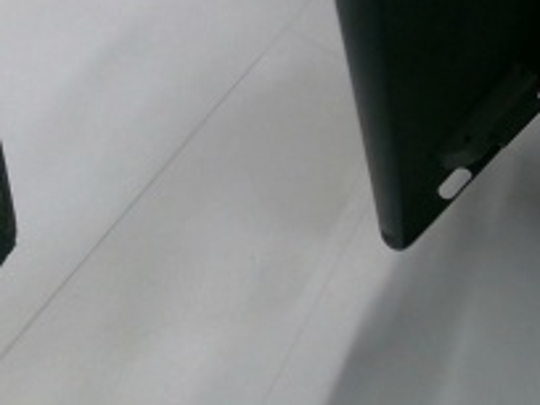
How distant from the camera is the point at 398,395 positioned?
0.24 meters

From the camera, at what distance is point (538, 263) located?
0.29m

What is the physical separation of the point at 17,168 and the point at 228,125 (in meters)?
0.10

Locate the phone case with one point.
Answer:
[424,59]

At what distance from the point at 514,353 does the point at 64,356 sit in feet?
0.63

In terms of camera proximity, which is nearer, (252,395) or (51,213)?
(252,395)

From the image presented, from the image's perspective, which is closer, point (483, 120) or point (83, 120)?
point (483, 120)

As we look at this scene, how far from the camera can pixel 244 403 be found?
22.4 cm

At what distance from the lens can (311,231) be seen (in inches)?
10.69

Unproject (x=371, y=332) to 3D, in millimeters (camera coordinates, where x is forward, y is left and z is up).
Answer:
(252, -44, -56)

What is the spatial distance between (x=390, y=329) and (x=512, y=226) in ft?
0.32

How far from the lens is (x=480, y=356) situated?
257mm

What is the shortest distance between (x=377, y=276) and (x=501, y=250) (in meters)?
0.07

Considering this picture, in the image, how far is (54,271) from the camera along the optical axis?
0.23 meters

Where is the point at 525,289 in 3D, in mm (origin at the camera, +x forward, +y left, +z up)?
(281, -123, -42)

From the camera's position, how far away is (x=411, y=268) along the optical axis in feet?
0.90

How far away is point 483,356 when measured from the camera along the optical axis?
0.26 metres

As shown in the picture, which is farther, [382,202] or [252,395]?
[252,395]
